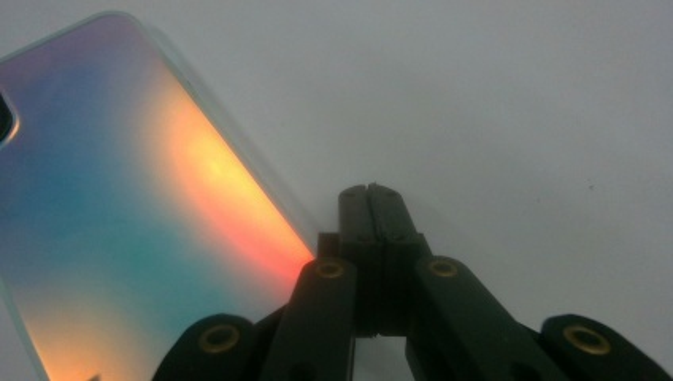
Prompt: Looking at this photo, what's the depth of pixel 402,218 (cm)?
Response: 8 centimetres

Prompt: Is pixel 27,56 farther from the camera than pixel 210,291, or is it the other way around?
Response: pixel 27,56

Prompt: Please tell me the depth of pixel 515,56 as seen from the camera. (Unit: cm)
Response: 15 centimetres

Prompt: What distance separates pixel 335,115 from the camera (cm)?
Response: 14 centimetres

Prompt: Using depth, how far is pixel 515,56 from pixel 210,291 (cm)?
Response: 16 centimetres

